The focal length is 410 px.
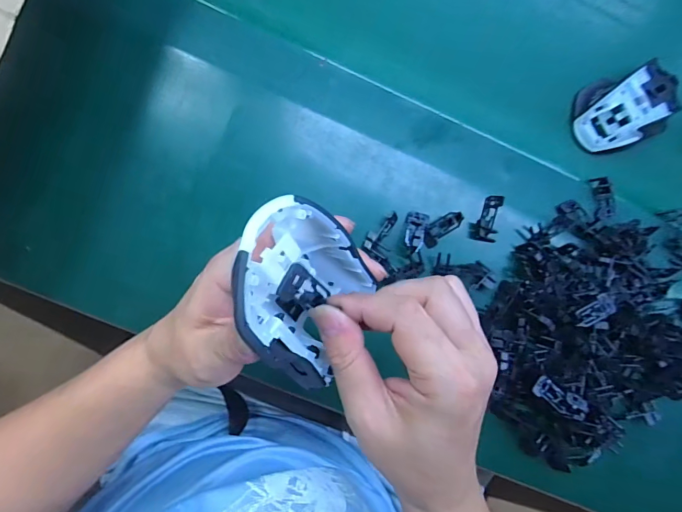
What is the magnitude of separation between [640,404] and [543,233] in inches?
7.80

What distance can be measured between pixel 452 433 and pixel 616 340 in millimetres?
292

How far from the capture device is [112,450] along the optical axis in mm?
285

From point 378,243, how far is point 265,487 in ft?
0.738

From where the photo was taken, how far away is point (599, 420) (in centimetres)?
39.7

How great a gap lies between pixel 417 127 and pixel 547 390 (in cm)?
27.5

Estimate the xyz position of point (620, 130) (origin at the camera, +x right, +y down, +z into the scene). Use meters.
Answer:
(0.282, -0.127, 0.415)

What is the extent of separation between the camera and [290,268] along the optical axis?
0.206 metres

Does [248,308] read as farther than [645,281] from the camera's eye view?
No

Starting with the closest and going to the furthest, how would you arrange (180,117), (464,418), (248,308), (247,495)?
1. (248,308)
2. (464,418)
3. (247,495)
4. (180,117)

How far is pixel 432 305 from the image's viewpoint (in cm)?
21.1

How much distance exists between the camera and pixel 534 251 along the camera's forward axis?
1.288 feet

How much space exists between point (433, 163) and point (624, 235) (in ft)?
0.673

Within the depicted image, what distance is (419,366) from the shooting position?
0.197 meters

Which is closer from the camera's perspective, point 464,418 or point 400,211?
point 464,418

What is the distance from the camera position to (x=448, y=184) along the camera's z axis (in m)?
0.403

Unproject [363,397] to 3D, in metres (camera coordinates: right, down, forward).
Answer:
(0.012, 0.074, 0.215)

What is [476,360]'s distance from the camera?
20.7 centimetres

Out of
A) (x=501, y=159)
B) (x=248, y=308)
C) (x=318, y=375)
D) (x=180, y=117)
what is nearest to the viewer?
(x=248, y=308)

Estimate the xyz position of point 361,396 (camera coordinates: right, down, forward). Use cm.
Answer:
(1.1, 7.3, 21.5)

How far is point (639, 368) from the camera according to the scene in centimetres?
40.7

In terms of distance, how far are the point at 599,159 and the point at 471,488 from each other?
14.70 inches
